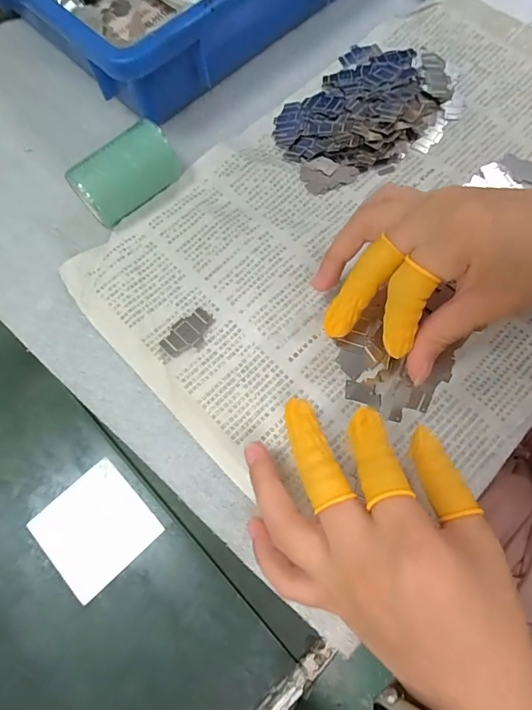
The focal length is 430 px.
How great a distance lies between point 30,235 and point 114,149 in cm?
8.5

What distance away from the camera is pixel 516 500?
35.1 cm

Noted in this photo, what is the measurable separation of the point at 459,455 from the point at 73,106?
1.191 ft

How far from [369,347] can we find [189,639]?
186 mm

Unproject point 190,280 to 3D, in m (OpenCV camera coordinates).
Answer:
(-0.050, -0.048, 0.285)

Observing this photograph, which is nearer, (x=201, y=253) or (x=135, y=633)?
(x=135, y=633)

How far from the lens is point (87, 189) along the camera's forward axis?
27.0cm

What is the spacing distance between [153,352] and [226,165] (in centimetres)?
14.5

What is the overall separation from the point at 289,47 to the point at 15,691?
0.454m

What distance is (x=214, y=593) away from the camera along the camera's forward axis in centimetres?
22.5

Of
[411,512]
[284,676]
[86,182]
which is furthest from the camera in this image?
[86,182]

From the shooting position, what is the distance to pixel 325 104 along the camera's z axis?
12.72 inches

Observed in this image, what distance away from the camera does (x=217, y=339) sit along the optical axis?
0.271 m

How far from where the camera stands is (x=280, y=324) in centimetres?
27.3

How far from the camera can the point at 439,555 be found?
16.5 cm

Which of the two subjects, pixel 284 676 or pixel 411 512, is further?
pixel 284 676

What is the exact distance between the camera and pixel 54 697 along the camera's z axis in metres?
0.210

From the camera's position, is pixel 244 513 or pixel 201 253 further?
pixel 201 253

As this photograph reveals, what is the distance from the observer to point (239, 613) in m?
0.221

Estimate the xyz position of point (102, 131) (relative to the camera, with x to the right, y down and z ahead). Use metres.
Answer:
(-0.122, -0.166, 0.325)

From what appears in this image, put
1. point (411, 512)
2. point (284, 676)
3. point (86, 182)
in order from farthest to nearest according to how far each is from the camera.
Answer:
point (86, 182), point (284, 676), point (411, 512)

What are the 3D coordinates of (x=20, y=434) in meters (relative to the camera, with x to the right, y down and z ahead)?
(-0.145, 0.047, 0.254)

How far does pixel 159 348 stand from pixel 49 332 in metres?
0.069
